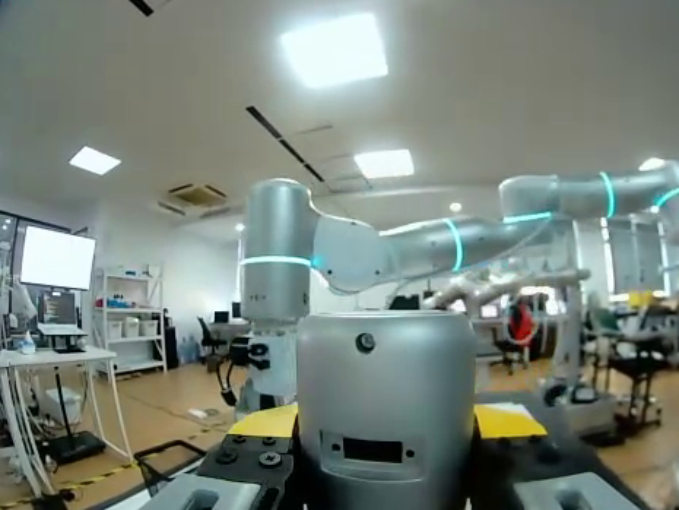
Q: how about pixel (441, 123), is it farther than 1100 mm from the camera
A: Yes
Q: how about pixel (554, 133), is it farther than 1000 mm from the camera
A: Yes
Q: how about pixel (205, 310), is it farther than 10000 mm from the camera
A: No
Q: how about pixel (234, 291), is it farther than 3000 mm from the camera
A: Yes
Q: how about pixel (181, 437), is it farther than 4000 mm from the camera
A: No
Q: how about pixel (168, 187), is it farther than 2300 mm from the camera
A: Yes
